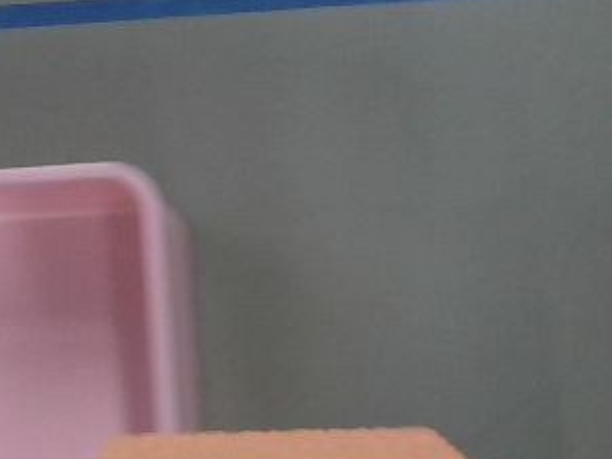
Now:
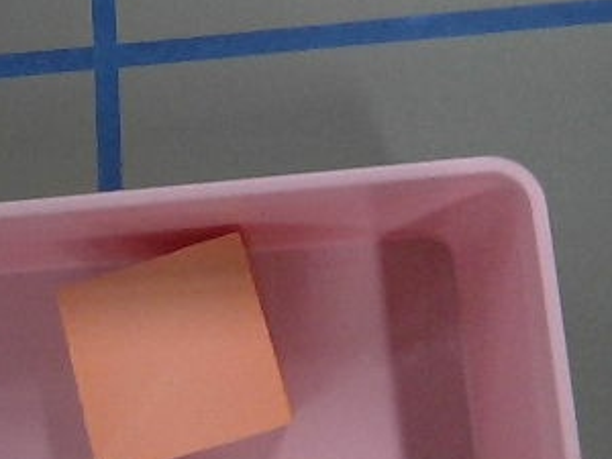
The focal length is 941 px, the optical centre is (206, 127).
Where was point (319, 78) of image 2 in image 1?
[66, 51]
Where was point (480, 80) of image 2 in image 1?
[216, 57]
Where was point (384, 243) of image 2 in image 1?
[114, 213]
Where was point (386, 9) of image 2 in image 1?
out of view
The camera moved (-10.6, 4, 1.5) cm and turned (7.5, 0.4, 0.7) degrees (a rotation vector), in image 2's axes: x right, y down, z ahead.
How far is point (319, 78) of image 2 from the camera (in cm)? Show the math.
Same point in image 1: (66, 51)
Lens distortion: small
With the camera's turn undone = (66, 51) rotated by (-7.5, -0.4, -0.7) degrees = (59, 176)
Disparity in x = 59 - 319 = -260 px
Pixels from centre = 59 - 206 = -147 px
Depth = (focal length × move right - pixels from centre × move ahead) / disparity = (941 × (-10.6) - (-147) × 1.5) / (-260) = (-9974.6 - (-220.5)) / (-260) = -9754.1 / (-260) = 37.5 cm
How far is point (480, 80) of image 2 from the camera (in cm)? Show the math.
Same point in image 1: (216, 57)
Lens distortion: small
With the camera's turn undone = (216, 57) rotated by (-7.5, -0.4, -0.7) degrees = (209, 180)
Disparity in x = 209 - 480 = -271 px
Pixels from centre = 209 - 206 = 3 px
Depth = (focal length × move right - pixels from centre × move ahead) / disparity = (941 × (-10.6) - 3 × 1.5) / (-271) = (-9974.6 - 4.5) / (-271) = -9979.1 / (-271) = 36.8 cm
